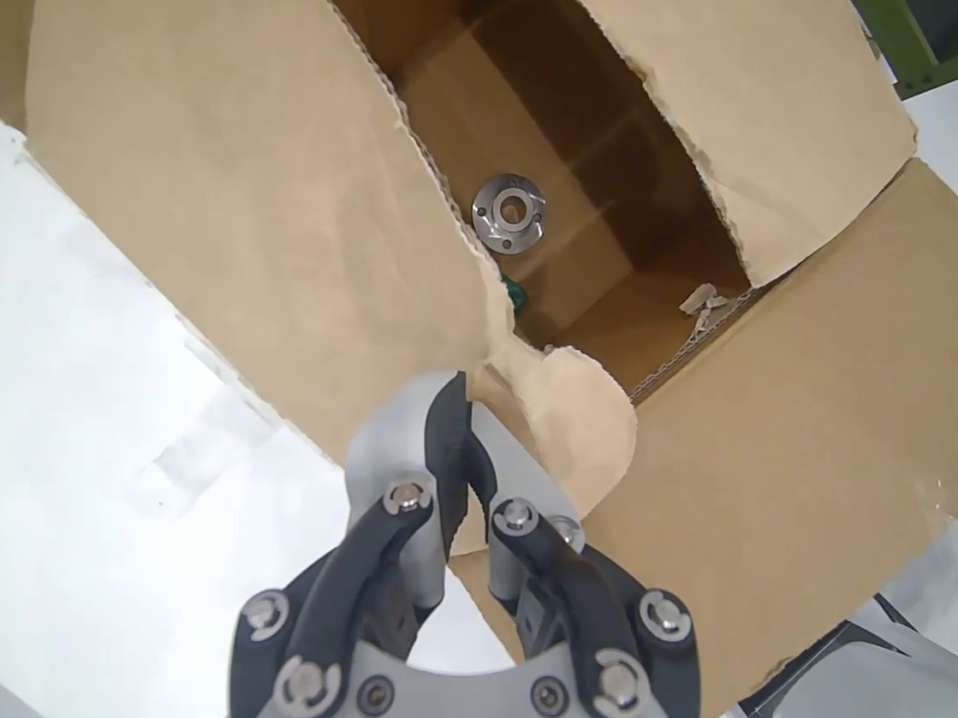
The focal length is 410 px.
**Width of the metal flange please. A rough figure will do.**
Roughly 6 centimetres.

